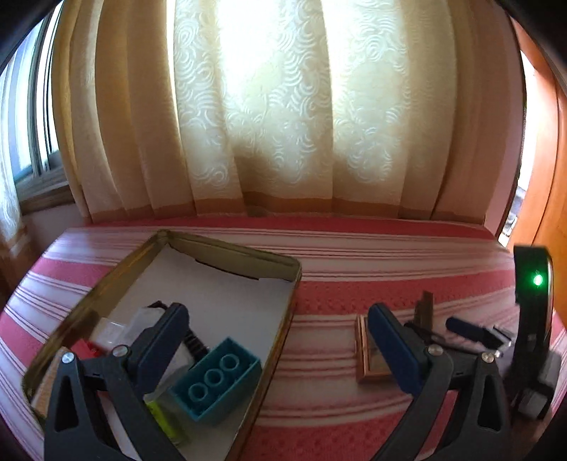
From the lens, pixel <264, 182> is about 0.376 m away.
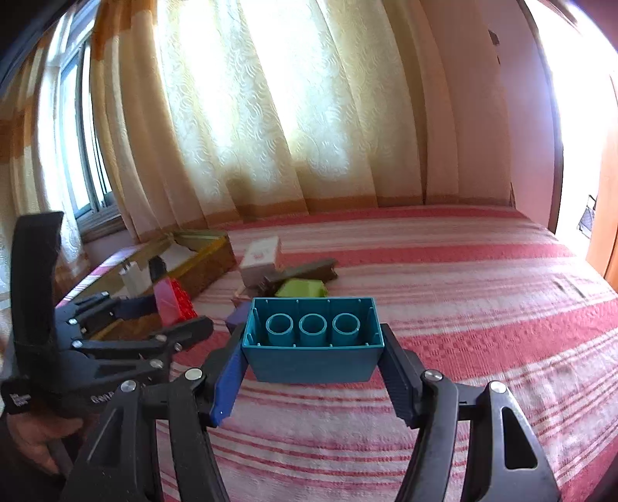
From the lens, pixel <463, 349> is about 0.163 m away.
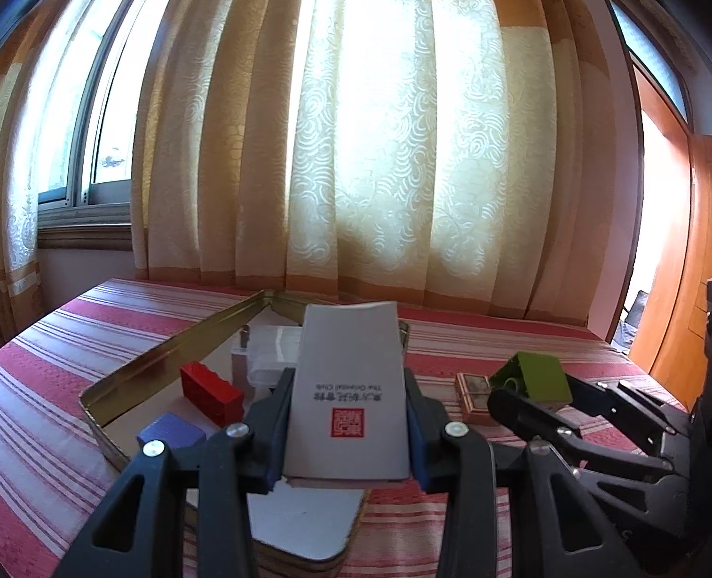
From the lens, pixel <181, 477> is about 0.058 m away.
